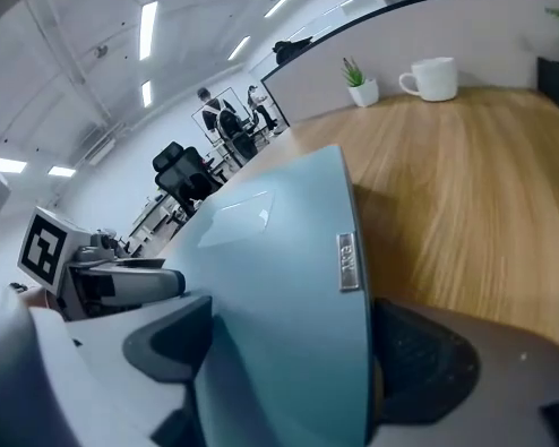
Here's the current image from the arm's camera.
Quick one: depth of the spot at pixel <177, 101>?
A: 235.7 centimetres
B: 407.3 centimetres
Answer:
B: 407.3 centimetres
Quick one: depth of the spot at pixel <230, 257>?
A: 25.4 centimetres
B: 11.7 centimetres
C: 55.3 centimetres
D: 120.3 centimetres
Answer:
B: 11.7 centimetres
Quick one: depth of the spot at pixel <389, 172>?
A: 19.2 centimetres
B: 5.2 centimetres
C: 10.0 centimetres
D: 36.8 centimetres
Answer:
A: 19.2 centimetres
